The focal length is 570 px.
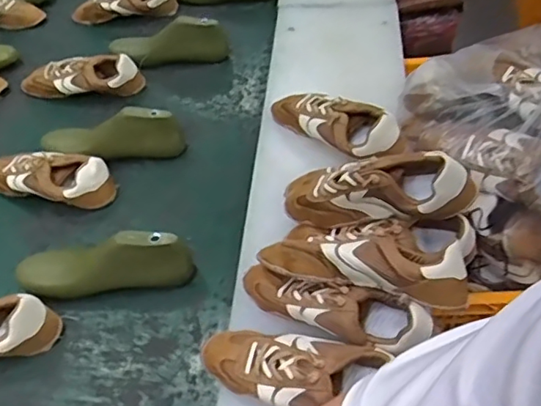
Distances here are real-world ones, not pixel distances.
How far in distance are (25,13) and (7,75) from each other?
0.608 ft

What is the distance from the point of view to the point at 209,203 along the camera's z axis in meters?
0.888

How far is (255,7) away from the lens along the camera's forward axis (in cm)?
125.2

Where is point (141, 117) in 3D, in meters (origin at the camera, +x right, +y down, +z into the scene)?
(-0.209, -0.139, 0.932)

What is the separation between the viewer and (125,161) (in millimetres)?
974

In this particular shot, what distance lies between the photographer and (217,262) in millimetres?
824

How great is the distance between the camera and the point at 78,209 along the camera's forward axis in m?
0.911

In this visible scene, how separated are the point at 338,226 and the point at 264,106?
0.329 metres

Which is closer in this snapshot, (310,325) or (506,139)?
(310,325)

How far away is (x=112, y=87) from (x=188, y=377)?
586 millimetres

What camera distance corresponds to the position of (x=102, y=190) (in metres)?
0.910

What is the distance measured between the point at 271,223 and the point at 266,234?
0.063 ft

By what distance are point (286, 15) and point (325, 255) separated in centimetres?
71.3

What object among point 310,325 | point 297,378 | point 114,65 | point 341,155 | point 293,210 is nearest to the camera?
point 297,378

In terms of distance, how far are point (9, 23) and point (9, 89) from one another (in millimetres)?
254

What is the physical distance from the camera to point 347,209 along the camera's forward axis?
71.5cm

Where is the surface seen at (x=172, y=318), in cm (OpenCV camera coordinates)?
(-13.1, 15.5, 76.9)

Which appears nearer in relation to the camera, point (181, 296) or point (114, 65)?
point (181, 296)

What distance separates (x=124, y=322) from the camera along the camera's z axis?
771 millimetres

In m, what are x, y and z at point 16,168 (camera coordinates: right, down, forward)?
(-0.400, -0.055, 0.904)

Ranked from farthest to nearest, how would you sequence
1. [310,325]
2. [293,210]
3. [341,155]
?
[341,155]
[293,210]
[310,325]

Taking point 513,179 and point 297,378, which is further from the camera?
point 513,179

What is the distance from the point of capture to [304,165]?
867 mm
